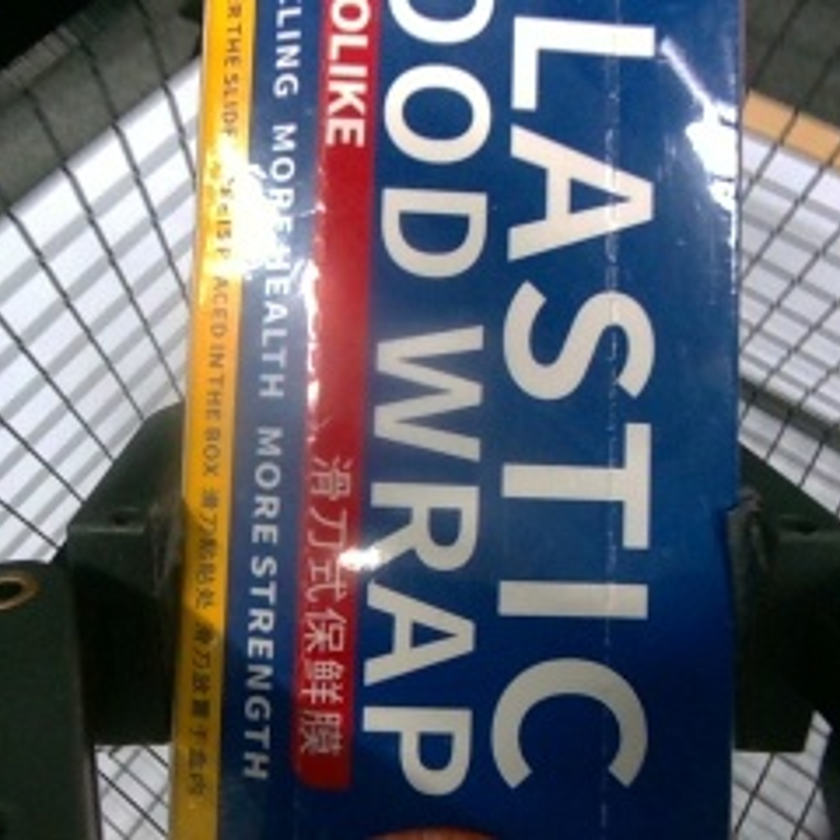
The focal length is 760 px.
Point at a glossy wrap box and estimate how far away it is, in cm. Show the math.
Location: (456, 670)
Endpoints: (190, 420), (733, 420)
Span in pixels = 733 - 190 = 543 px
True span ≈ 4.6 cm
Distance = focal length · true span / span in pixels = 760 · 4.6 / 543 = 6.4 cm
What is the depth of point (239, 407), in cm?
6.4
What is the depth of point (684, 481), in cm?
6.3
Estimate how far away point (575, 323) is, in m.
0.063
